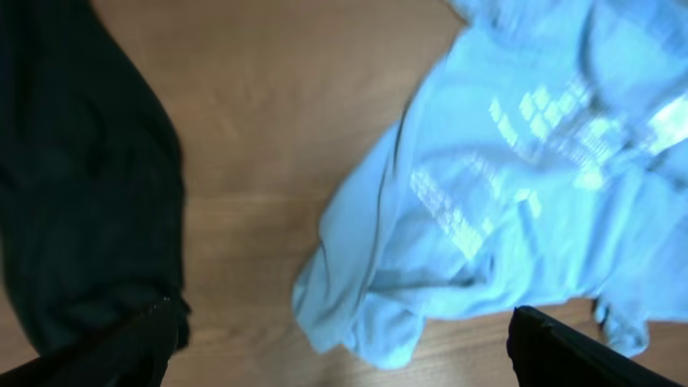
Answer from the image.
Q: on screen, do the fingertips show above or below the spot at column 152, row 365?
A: above
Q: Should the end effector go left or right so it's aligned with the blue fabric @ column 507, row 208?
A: right
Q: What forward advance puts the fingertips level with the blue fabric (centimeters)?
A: 28.3cm
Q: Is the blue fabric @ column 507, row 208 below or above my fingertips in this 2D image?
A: above
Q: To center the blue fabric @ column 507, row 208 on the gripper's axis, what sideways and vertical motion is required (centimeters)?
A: right by 18.7cm, then down by 11.9cm
